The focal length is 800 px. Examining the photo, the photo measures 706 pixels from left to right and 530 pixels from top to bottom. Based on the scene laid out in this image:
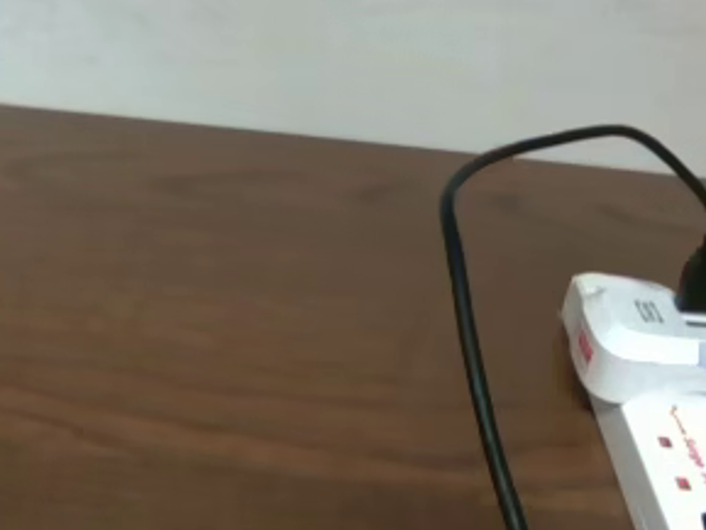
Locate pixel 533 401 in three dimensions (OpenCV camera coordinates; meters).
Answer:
(0.084, 0.064, 0.375)

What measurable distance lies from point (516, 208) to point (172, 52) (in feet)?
0.91

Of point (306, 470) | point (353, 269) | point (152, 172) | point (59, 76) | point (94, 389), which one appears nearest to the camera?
point (306, 470)

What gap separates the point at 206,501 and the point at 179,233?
0.21 metres

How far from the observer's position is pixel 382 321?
0.42 m

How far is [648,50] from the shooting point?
579 mm

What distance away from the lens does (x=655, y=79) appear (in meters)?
0.59

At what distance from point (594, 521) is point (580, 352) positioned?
0.240ft

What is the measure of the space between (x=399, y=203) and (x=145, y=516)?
0.29m

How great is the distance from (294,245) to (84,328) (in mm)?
138

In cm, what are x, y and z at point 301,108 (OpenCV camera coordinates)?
(-4.0, -12.0, 60.8)

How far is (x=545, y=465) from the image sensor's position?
340 mm

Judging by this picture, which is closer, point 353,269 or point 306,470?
point 306,470

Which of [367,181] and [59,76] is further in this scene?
[59,76]

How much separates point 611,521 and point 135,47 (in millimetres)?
461

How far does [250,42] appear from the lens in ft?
1.91

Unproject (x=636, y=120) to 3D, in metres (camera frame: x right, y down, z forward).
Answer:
(0.212, -0.109, 0.607)

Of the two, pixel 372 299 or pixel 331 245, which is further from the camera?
pixel 331 245

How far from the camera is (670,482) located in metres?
0.31

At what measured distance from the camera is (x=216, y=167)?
0.55m

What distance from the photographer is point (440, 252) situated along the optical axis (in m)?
0.48

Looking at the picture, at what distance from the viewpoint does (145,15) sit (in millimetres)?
574

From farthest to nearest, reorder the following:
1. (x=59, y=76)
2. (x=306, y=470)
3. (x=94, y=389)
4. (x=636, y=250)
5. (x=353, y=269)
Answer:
(x=59, y=76)
(x=636, y=250)
(x=353, y=269)
(x=94, y=389)
(x=306, y=470)
